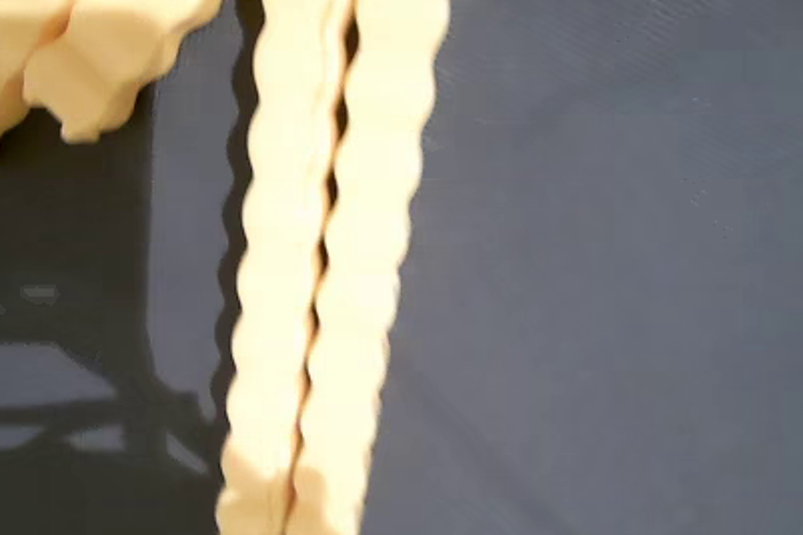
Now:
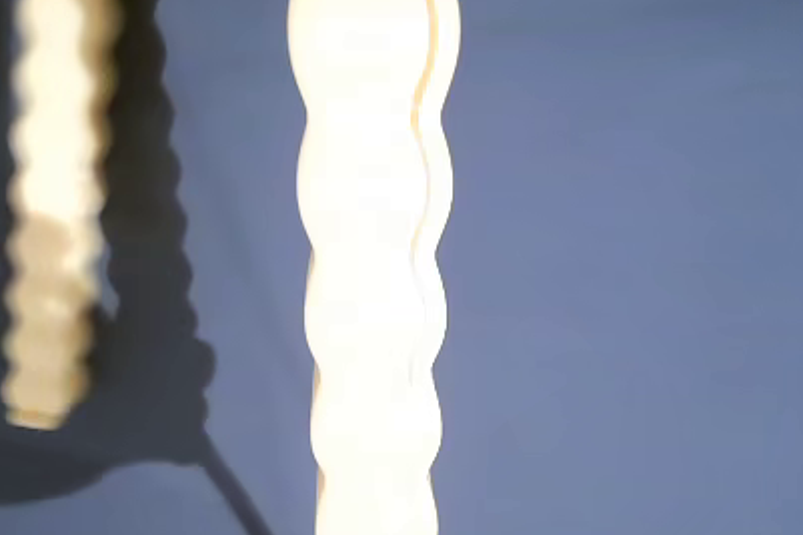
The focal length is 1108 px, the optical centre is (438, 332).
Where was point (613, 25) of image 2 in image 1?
out of view
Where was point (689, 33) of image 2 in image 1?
out of view
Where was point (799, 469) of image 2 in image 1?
out of view
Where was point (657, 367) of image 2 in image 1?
out of view
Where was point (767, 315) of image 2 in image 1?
out of view
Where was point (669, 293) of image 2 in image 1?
out of view
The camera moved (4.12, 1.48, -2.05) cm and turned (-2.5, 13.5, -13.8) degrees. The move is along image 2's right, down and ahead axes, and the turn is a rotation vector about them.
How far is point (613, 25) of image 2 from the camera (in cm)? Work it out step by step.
Same point in image 1: out of view, so can't triangulate
Depth ≈ 18.3 cm
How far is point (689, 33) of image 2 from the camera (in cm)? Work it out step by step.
Same point in image 1: out of view, so can't triangulate
Depth ≈ 18.4 cm
